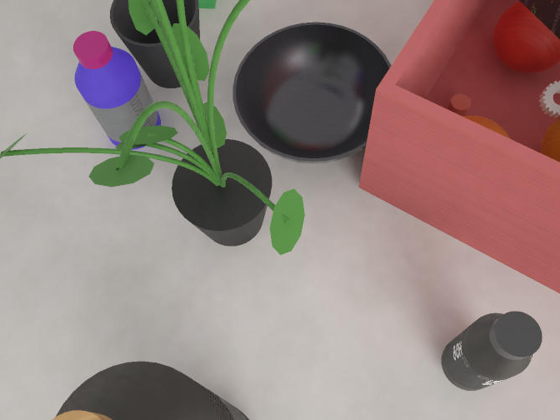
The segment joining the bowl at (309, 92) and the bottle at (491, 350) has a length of 327 millimeters.
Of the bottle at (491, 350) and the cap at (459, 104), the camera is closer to the bottle.
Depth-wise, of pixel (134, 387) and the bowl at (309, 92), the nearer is pixel (134, 387).
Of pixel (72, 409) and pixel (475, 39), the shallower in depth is pixel (72, 409).
